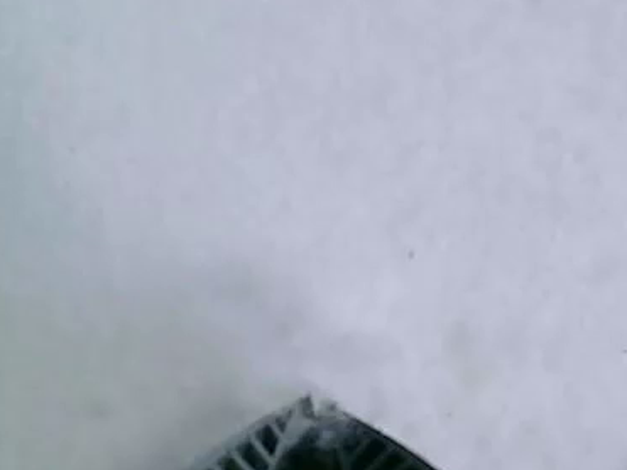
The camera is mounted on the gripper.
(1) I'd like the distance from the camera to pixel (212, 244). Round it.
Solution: 14 cm.
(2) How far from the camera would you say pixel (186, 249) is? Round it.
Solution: 14 cm.
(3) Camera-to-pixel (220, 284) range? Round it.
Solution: 14 cm.
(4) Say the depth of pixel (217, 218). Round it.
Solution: 14 cm.
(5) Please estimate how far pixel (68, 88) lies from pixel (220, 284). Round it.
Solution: 5 cm.
